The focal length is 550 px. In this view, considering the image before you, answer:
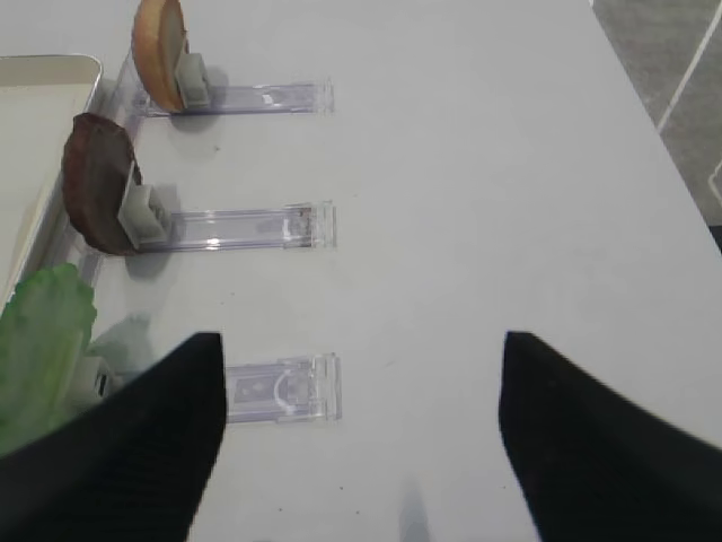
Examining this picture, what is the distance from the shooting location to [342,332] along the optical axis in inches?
13.88

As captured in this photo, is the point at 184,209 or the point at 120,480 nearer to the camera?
the point at 120,480

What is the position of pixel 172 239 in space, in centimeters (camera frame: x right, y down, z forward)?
(-13.9, -1.0, 39.8)

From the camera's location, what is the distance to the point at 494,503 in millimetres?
293

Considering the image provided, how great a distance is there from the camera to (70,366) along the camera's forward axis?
282mm

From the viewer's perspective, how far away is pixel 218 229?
40.4 cm

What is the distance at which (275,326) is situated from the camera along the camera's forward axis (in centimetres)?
35.6

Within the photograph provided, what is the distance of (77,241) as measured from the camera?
0.40m

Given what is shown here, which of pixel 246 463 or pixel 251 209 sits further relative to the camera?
pixel 251 209

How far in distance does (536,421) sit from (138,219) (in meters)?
0.33

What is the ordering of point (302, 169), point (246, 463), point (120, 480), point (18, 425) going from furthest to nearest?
point (302, 169)
point (246, 463)
point (18, 425)
point (120, 480)

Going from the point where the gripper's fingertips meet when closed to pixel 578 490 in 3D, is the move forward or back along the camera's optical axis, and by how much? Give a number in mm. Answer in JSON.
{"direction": "back", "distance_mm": 38}

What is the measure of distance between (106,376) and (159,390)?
0.25 metres

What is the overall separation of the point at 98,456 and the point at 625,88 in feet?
1.75

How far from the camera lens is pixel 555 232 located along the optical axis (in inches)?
15.72

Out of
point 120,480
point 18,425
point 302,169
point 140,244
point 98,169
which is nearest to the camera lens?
point 120,480

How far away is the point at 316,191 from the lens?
42.6 cm

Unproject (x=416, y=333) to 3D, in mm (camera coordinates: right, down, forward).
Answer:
(34, 51, 352)

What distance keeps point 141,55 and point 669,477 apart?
1.444ft

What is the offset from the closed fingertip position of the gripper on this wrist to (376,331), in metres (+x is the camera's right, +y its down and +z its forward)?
(0.008, 0.025, 0.230)

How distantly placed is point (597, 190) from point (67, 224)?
15.62 inches

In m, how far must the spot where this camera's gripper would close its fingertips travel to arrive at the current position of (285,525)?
0.21

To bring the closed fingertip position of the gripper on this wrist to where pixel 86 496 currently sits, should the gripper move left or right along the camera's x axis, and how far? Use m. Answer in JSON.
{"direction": "left", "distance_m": 0.032}

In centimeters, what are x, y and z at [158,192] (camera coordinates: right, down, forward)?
(-15.9, -4.7, 42.7)

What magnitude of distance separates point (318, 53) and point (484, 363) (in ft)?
1.13

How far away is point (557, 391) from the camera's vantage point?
0.299 ft

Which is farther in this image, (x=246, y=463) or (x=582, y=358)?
(x=582, y=358)
